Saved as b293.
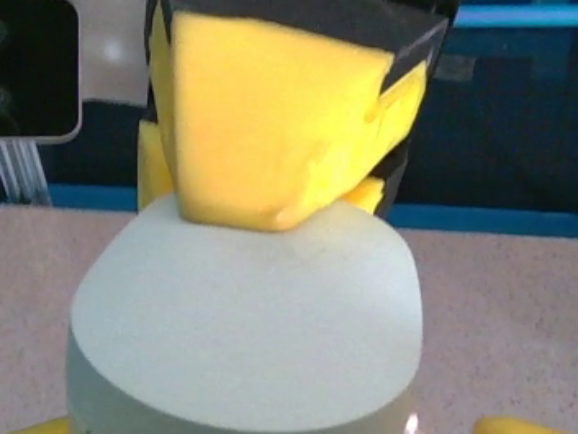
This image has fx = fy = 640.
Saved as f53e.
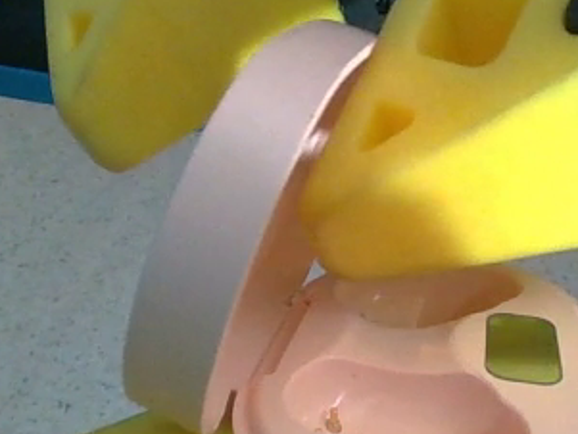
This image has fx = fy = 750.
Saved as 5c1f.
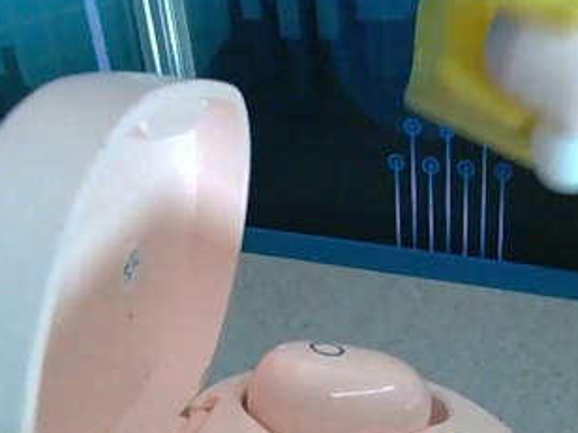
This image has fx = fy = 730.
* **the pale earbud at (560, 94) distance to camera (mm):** 93
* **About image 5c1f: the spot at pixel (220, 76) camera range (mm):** 808
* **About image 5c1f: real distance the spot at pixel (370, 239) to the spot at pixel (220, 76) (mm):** 241
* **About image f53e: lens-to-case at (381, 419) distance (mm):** 77
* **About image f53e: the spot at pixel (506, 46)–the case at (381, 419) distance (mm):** 40
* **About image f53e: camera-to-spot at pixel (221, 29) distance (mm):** 122
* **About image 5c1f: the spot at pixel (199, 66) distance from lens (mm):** 815
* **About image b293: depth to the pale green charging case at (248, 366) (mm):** 63
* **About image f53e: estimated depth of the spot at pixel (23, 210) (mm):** 597
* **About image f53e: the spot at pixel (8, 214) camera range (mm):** 592
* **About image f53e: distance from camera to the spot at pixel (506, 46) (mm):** 72
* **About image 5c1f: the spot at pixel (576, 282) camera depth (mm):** 687
